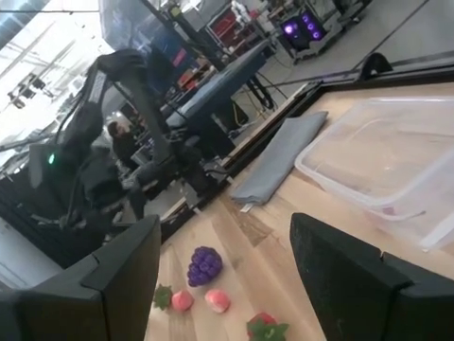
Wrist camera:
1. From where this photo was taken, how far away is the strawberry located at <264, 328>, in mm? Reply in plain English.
The strawberry located at <264, 328> appears at a camera distance of 305 mm.
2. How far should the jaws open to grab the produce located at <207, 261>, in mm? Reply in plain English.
For the produce located at <207, 261>, the width is 54 mm.
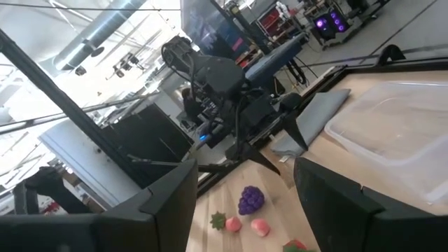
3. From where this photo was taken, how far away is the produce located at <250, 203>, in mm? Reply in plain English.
The produce located at <250, 203> appears at a camera distance of 467 mm.
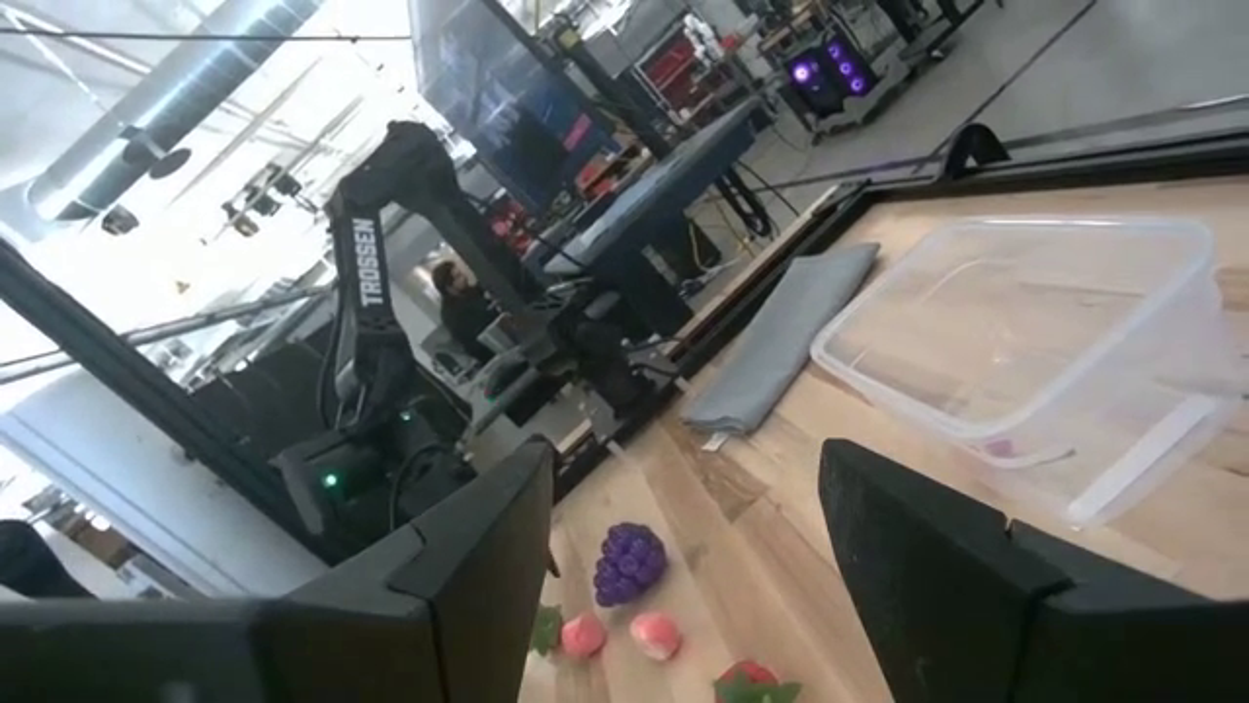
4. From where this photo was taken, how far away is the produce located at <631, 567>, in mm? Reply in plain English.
The produce located at <631, 567> appears at a camera distance of 466 mm.
